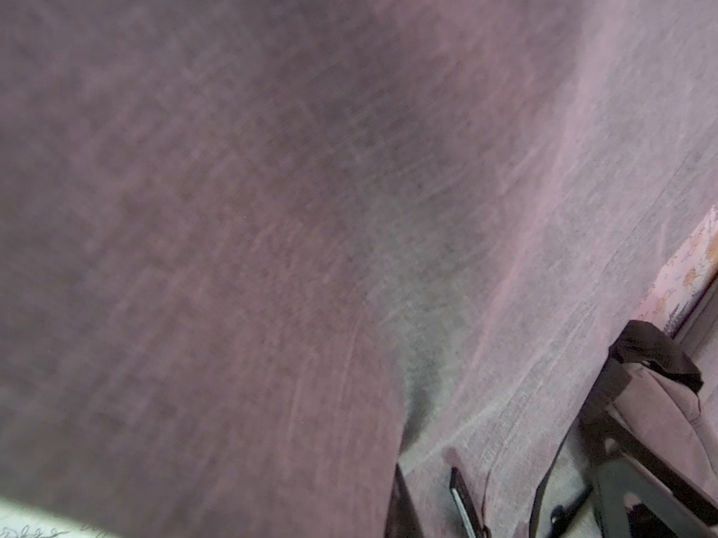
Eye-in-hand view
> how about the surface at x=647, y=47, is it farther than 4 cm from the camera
yes
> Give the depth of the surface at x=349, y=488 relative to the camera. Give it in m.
around 0.070 m
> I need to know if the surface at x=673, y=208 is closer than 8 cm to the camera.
no
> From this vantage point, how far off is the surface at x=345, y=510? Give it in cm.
around 6.8 cm
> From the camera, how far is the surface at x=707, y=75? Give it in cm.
around 11.2 cm
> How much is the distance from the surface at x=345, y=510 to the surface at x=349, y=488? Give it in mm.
around 3 mm
